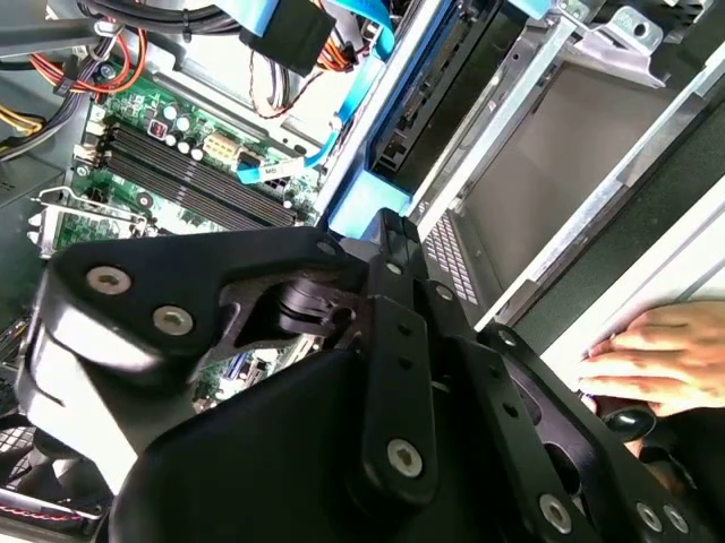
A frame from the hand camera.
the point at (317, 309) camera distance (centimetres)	11.2
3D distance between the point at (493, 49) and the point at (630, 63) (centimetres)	4.8
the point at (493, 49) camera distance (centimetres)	14.0
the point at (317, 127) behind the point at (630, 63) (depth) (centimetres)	15.2
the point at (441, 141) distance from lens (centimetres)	15.7
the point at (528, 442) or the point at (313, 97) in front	point at (528, 442)
